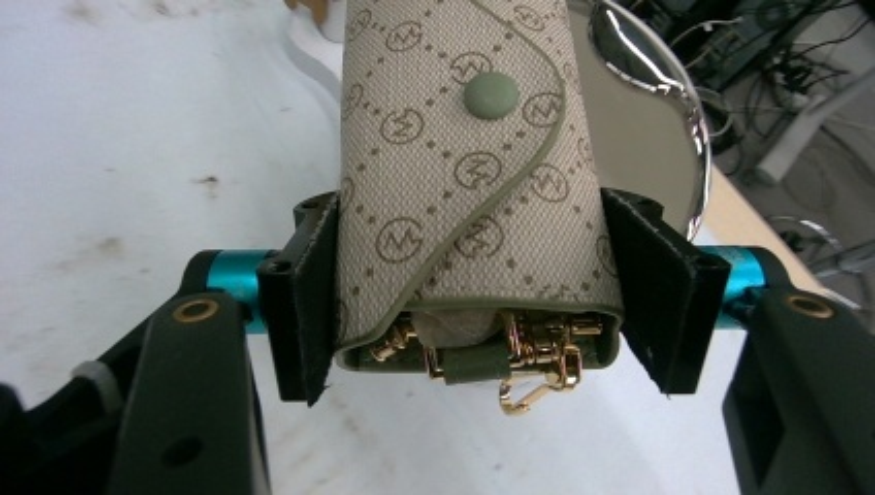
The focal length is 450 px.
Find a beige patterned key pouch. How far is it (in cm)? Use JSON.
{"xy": [477, 285], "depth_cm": 8.3}
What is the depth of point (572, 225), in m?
0.089
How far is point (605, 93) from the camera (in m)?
0.147
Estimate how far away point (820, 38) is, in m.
1.514
